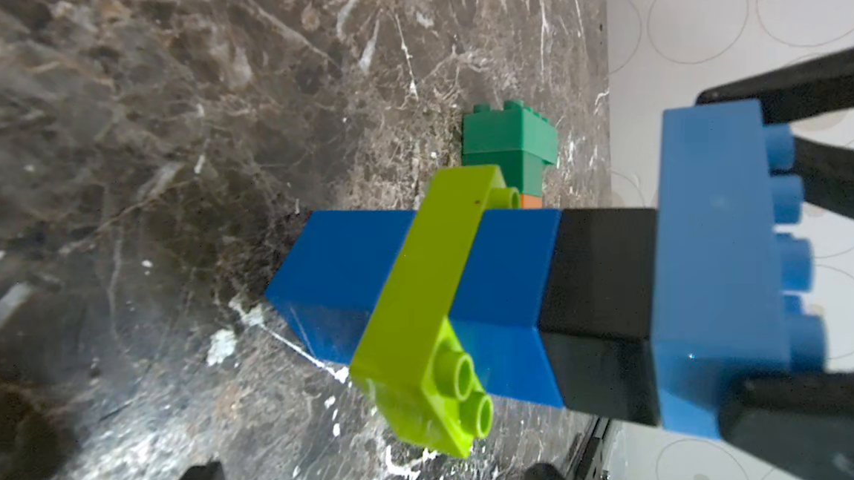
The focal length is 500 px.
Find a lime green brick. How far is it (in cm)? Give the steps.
Position in the image: (423, 303)
Endpoints: (414, 445), (452, 168)
Size in pixels = sqrt((452 - 414)^2 + (445 - 168)^2) = 280 px
Real size ≈ 6.8 cm
Distance from the camera = focal length * real size / size in pixels = 500 * 6.8 / 280 = 12.1 cm
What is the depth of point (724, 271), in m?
0.090
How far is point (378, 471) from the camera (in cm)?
19.0
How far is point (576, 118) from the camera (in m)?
0.470
